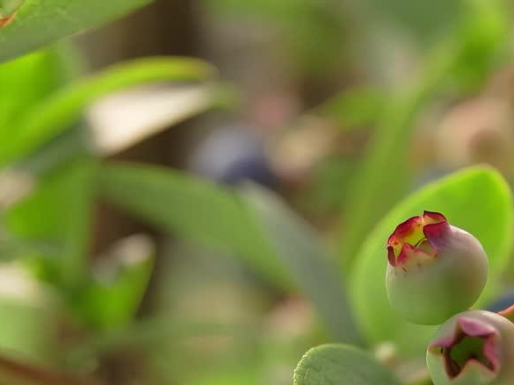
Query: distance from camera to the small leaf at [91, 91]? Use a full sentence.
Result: The depth at the small leaf at [91, 91] is 6.4 in.
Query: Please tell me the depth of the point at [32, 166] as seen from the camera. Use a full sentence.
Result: From where the picture was taken, the point at [32, 166] is about 6.8 in away.
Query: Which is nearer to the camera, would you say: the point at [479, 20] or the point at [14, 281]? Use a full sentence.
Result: Of the point at [479, 20] and the point at [14, 281], nearest the camera position is the point at [14, 281].
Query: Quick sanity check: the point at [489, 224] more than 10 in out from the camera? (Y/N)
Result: N.
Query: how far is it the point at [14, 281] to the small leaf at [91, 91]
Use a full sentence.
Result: The distance of the point at [14, 281] from the small leaf at [91, 91] is about 1.5 in.
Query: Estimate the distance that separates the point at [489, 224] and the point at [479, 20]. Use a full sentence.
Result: The point at [489, 224] and the point at [479, 20] are 3.7 in apart.
